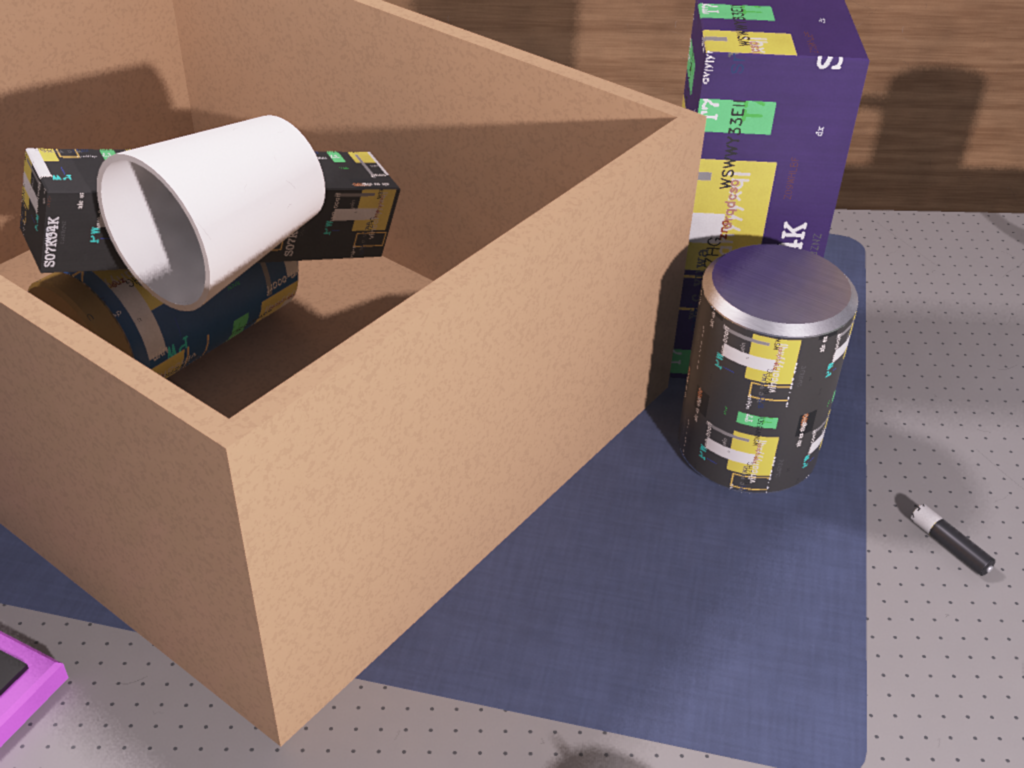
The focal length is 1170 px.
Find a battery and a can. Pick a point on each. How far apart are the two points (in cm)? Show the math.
Battery: pixel (953, 540), depth ≈ 57.3 cm
Can: pixel (764, 366), depth ≈ 54.8 cm
Difference across the image ≈ 12.9 cm
Depth difference = 57.3 - 54.8 = 2.5 cm
Distance = √(difference across the image² + depth difference²) = √(12.9² + 2.5²) = 13.1 cm
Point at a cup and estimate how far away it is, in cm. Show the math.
Position in the image: (221, 199)
Edge pixels: (122, 257), (289, 124)
Size in pixels = √((289 - 122)² + (257 - 124)²) = 213 px
True size ≈ 10.1 cm
Distance = focal length × true size / size in pixels = 1170 × 10.1 / 213 = 55.5 cm
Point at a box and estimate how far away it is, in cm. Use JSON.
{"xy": [766, 131], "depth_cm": 57.3}
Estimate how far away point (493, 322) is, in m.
0.481
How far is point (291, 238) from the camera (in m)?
0.625
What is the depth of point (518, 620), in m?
0.540
